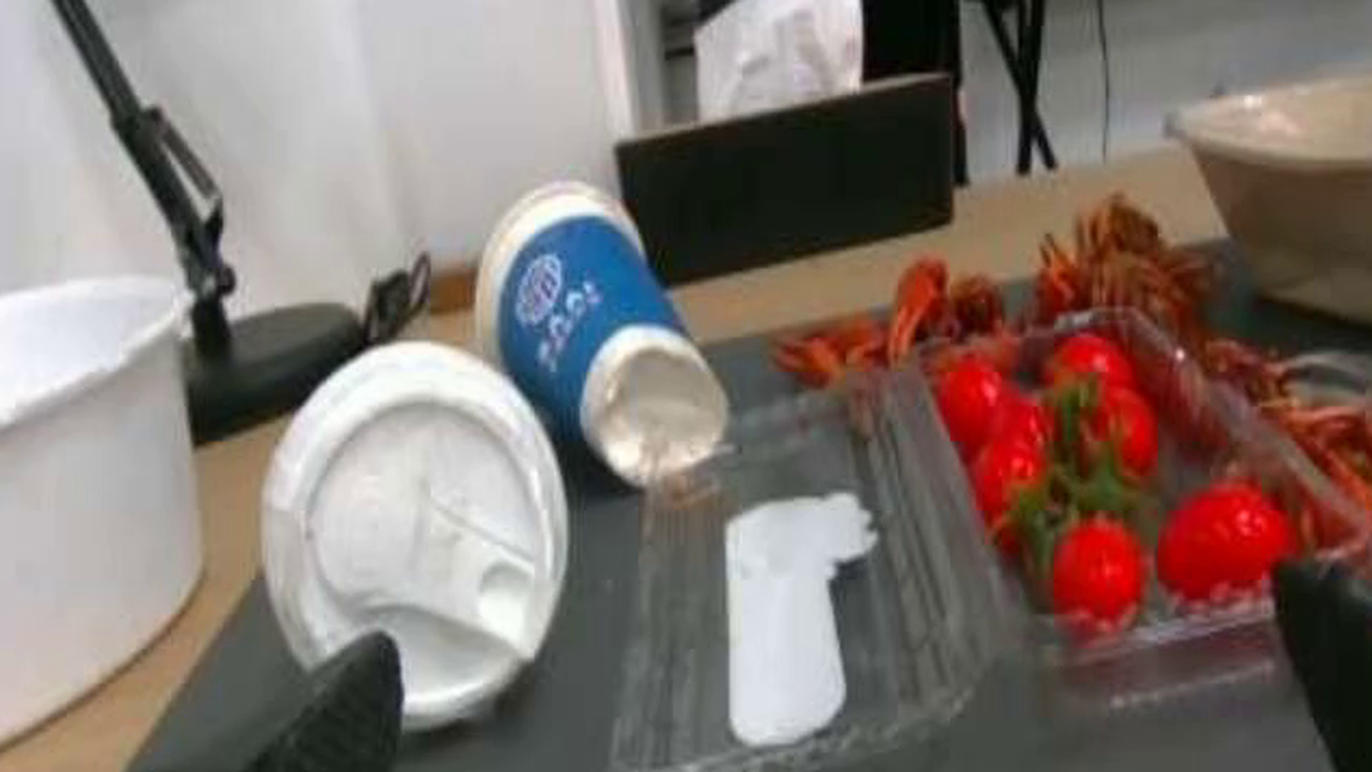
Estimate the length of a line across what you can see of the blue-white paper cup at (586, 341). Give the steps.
Actual size: about 13.3 cm
Endpoints: (513, 205), (658, 473)
Size in the image = sqrt((658 - 513)^2 + (473 - 205)^2) = 305 px
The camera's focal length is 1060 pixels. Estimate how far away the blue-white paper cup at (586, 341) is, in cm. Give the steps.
Distance from the camera = focal length * actual size / size in the image = 1060 * 13.3 / 305 = 46.2 cm
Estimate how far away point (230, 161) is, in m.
0.81
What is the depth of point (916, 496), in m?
0.35
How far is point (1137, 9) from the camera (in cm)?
267.6
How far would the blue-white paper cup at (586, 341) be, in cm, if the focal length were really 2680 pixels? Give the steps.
Distance from the camera = focal length * actual size / size in the image = 2680 * 13.3 / 305 = 116.9 cm
